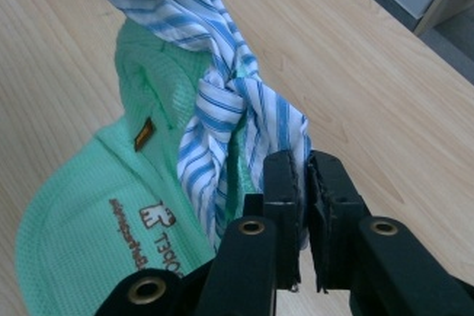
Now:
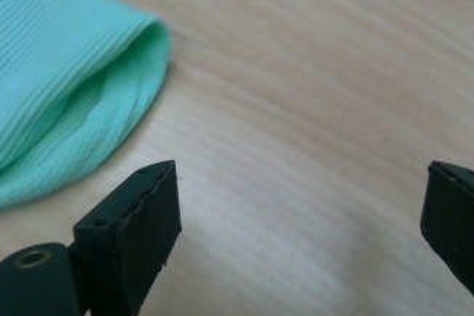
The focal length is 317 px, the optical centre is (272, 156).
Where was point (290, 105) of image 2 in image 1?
out of view
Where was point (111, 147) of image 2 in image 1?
out of view
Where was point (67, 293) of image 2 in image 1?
on the gripper
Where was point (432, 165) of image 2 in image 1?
on the gripper
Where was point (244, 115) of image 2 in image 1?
out of view
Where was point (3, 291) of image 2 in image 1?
on the gripper
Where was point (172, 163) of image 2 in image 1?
on the gripper
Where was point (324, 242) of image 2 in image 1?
out of view
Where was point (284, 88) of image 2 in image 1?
out of view
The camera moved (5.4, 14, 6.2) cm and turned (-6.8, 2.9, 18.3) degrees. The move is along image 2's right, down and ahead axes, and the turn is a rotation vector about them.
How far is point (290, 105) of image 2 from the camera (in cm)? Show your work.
Match in image 1: out of view, so can't triangulate
Estimated depth ≈ 14.4 cm
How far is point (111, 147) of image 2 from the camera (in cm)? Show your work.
Match in image 1: out of view, so can't triangulate
Estimated depth ≈ 12.6 cm
